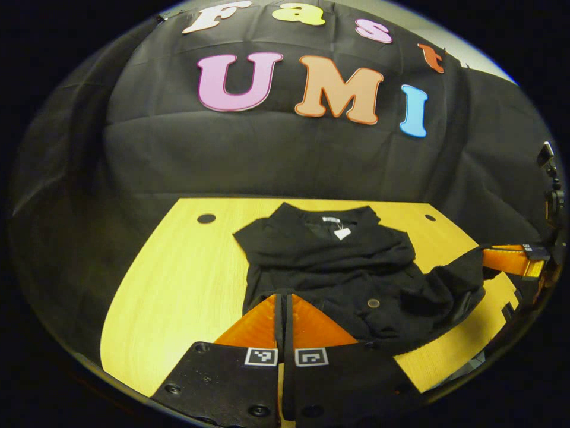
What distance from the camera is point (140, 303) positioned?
211mm

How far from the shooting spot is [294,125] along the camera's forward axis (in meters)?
0.588

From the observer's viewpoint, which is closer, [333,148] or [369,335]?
[369,335]

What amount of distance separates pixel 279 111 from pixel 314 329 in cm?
66.6

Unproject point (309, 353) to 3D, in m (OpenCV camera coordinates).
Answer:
(0.010, 0.067, 0.059)

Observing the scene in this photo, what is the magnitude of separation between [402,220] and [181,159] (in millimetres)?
829

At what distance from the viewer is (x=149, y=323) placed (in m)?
0.184

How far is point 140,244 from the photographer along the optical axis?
0.696 metres

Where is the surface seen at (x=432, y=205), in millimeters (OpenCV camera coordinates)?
(777, -51, 769)

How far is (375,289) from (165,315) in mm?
349

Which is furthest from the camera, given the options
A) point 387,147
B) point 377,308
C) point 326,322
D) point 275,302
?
point 387,147

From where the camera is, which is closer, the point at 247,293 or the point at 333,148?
the point at 247,293

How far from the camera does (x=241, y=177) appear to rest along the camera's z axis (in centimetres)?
65.6

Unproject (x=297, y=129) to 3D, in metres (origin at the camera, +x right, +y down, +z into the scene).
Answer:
(0.042, -0.335, 0.595)

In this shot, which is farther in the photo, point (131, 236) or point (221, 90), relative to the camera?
point (131, 236)

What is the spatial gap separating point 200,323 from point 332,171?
2.220 feet

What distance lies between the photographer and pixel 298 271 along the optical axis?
1.013ft

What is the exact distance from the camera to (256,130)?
0.581 m

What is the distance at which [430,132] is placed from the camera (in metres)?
0.603

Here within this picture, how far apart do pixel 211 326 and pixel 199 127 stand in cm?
64.9

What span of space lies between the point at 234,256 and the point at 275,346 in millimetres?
308

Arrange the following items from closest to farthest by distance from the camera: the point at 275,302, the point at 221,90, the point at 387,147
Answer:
the point at 275,302 < the point at 221,90 < the point at 387,147

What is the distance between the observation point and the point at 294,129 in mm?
594
